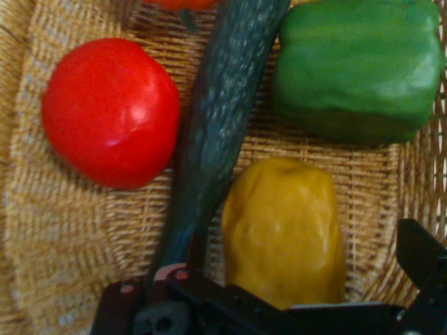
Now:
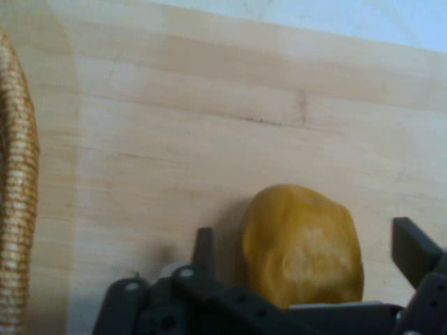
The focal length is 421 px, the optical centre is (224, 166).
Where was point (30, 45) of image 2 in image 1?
out of view
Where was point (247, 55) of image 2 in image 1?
out of view
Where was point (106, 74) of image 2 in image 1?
out of view
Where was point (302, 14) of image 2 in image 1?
out of view
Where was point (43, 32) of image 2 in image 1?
out of view
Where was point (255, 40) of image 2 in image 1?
out of view
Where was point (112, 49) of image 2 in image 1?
out of view
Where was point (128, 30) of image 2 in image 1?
out of view
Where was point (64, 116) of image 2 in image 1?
out of view
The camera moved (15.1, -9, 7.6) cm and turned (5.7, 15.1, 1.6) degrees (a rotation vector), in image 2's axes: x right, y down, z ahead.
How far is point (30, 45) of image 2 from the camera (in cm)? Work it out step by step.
Match in image 1: out of view, so can't triangulate
Depth by eye: about 23.7 cm
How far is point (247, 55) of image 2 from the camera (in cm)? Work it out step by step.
Match in image 1: out of view, so can't triangulate
Depth by eye: about 25.7 cm
